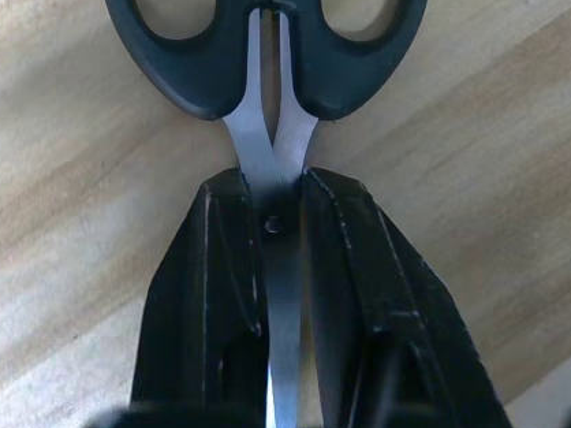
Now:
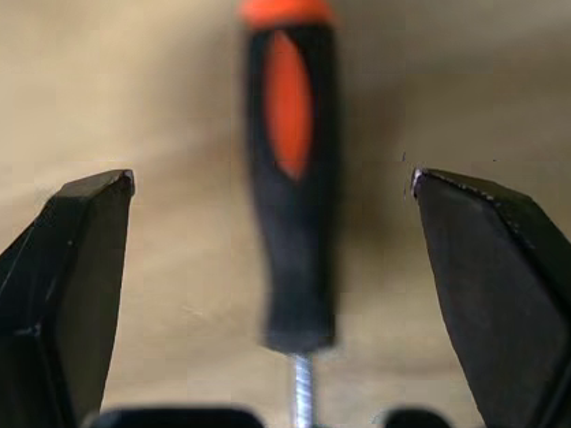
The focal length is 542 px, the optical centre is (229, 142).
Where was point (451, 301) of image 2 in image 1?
on the gripper
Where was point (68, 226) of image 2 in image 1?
on the gripper
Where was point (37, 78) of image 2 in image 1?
out of view
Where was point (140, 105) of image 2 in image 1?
out of view
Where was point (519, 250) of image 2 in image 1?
on the gripper
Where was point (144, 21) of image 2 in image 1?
out of view
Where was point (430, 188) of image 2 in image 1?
on the gripper
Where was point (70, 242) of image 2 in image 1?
on the gripper
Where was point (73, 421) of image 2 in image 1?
on the gripper
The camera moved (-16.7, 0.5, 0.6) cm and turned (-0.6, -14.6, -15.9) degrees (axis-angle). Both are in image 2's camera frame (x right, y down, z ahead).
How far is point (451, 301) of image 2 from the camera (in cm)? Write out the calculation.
Match in image 1: it moves with the camera, so can't triangulate
Estimated depth ≈ 8.9 cm
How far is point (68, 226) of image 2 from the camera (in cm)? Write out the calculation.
Match in image 1: it moves with the camera, so can't triangulate
Estimated depth ≈ 7.6 cm
